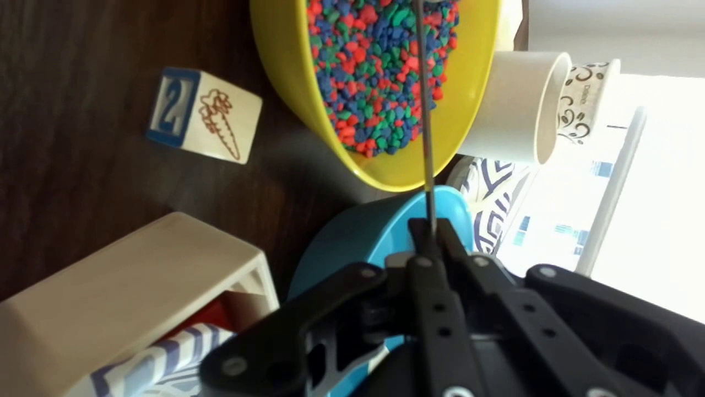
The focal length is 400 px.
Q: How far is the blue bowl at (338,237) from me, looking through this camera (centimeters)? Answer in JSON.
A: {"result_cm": 23.4}
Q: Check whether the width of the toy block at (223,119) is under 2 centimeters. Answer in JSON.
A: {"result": false}
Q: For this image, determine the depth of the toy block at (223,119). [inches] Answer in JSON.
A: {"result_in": 6.3}
